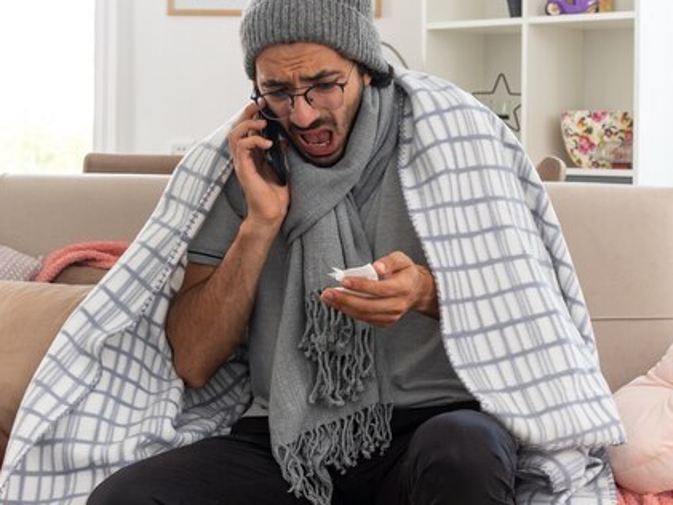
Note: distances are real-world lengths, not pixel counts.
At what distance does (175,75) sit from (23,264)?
2.36 metres

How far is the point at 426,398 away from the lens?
1.91 m

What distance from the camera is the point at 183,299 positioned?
80.4 inches

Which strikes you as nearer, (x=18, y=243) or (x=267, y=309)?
(x=267, y=309)

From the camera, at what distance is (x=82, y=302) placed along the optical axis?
2042mm

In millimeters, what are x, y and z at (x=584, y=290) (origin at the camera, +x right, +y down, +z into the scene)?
(459, 70, 2263)

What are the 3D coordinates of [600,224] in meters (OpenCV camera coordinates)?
(0.49, -0.05, 2.28)

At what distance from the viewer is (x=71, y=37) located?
4.89 m

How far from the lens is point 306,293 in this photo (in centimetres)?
196

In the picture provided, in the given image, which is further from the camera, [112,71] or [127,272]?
[112,71]

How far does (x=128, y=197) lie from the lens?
98.2 inches

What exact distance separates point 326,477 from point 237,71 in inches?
118

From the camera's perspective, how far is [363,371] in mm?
1901

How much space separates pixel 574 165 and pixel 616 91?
297mm

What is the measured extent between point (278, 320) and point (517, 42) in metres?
2.48

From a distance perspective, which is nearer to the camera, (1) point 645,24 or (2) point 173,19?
(1) point 645,24

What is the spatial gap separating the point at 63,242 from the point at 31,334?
1.33 feet

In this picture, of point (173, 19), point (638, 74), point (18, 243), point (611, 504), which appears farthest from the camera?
point (173, 19)

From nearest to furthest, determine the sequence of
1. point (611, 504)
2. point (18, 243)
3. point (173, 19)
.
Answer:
point (611, 504) < point (18, 243) < point (173, 19)

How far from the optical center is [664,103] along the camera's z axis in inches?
144

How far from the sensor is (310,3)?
190cm

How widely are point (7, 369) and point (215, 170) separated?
0.50 m

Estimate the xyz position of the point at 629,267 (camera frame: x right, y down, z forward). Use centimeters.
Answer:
(54, 3, 227)
